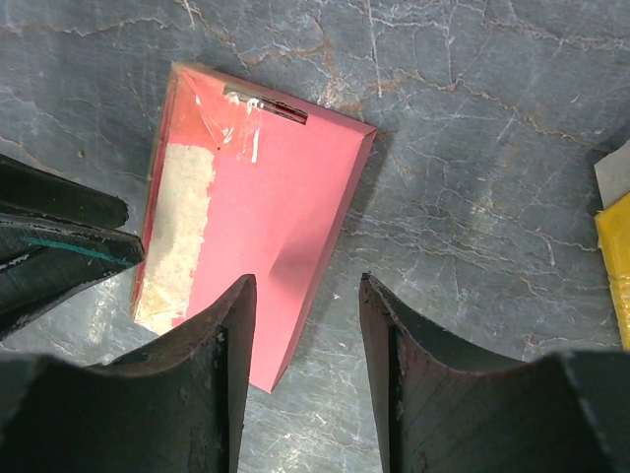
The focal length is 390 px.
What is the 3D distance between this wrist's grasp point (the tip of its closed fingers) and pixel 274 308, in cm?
2.8

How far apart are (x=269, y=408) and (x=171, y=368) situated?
0.171 metres

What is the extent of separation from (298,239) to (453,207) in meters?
0.065

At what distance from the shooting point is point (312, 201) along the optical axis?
0.486 ft

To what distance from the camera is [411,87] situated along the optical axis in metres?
0.150

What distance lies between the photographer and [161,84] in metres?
0.181

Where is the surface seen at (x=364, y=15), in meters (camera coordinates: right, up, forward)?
(0.020, 0.086, 0.147)

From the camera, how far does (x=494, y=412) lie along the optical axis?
47 mm

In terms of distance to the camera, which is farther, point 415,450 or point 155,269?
point 155,269

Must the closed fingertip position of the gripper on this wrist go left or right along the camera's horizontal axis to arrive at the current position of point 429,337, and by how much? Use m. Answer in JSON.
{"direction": "right", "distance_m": 0.030}

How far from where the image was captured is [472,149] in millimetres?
149

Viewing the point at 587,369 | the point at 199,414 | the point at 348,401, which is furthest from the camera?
the point at 348,401

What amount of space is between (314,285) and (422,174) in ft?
0.216

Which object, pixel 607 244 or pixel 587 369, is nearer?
pixel 587 369

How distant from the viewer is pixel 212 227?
0.541ft

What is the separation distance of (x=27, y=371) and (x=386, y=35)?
15.4cm

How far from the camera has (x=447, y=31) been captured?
0.141 m

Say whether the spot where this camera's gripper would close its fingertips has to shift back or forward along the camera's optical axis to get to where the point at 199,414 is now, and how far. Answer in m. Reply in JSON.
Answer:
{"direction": "back", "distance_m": 0.079}

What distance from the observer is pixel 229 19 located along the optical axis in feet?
0.535

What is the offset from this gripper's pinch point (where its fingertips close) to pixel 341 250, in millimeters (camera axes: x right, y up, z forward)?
(15, 12, 29)

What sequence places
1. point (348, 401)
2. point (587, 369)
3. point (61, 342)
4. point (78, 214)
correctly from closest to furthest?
point (587, 369), point (78, 214), point (348, 401), point (61, 342)

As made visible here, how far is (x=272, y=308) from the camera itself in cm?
16.9

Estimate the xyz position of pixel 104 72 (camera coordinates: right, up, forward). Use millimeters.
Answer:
(-103, 82, 189)

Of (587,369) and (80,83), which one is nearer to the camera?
(587,369)

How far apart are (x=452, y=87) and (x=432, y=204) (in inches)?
1.81

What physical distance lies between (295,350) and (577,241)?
136 millimetres

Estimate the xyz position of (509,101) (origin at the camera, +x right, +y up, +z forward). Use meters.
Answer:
(0.073, 0.050, 0.141)
